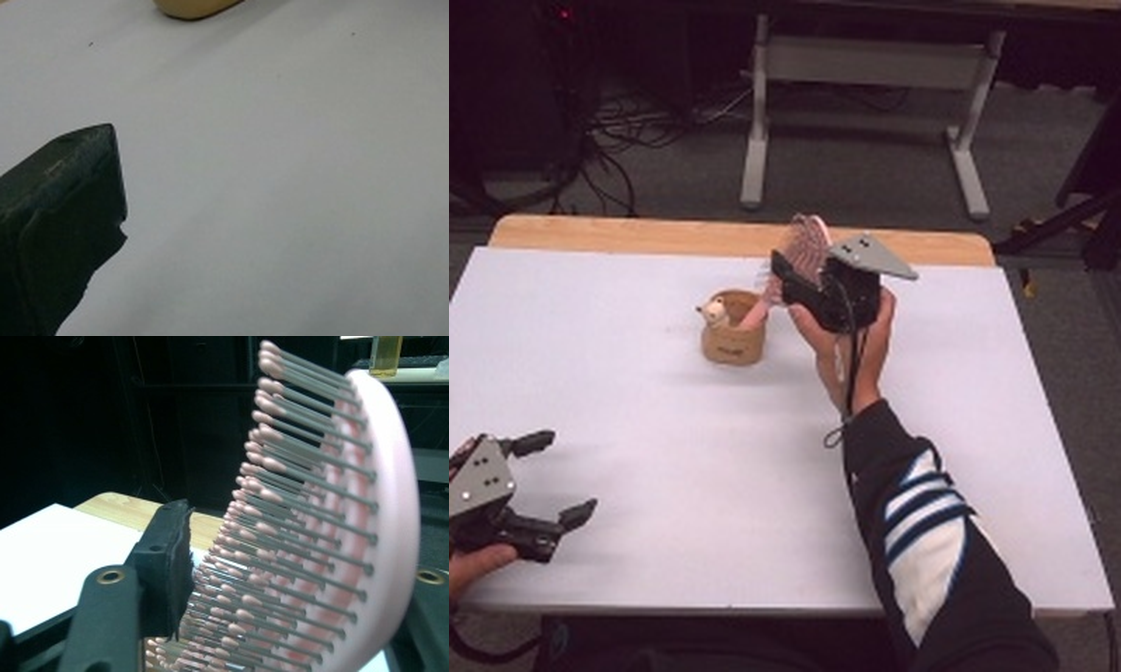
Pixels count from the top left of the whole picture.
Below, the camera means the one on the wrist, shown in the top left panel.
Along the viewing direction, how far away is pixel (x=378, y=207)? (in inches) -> Approx. 6 inches.
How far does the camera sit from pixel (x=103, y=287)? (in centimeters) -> Approx. 16 centimeters.
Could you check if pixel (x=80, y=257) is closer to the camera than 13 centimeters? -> Yes.
